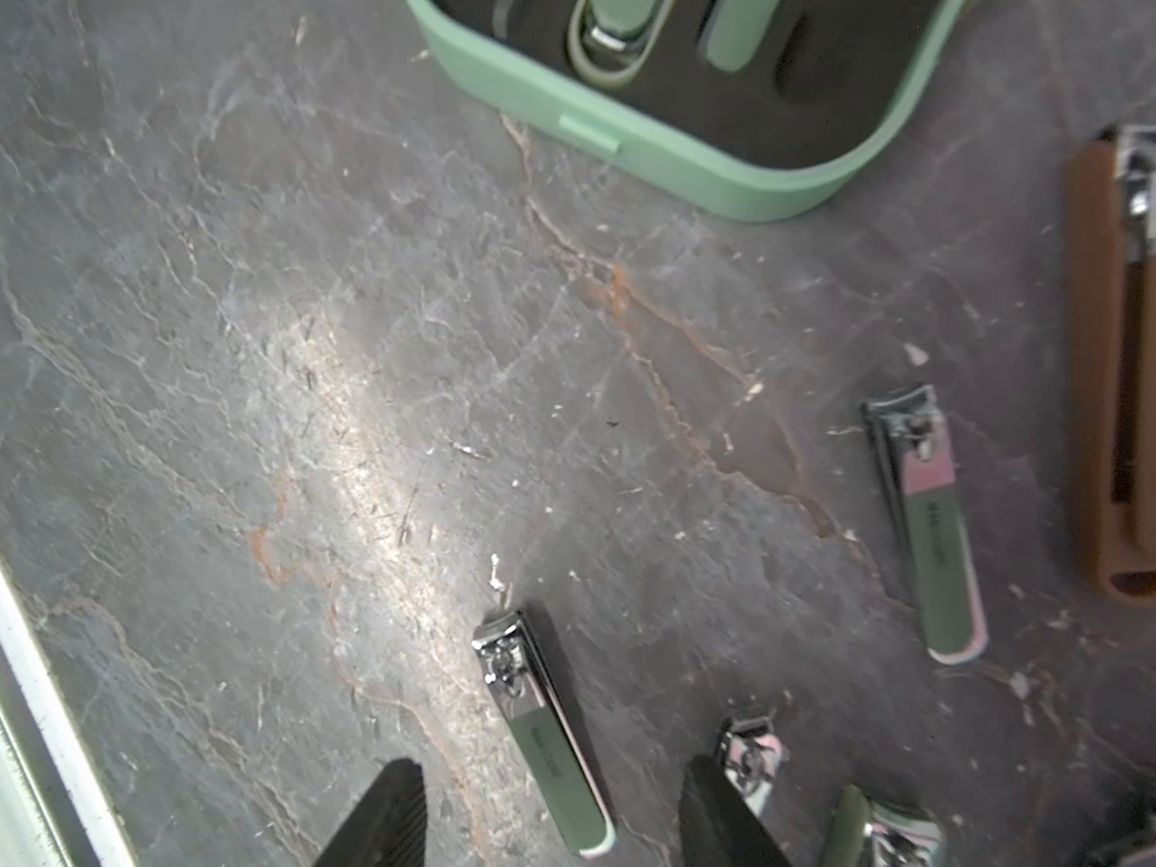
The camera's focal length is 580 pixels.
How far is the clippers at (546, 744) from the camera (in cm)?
12.9
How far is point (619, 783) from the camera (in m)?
0.137
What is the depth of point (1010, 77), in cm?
12.2
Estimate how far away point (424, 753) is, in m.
0.141
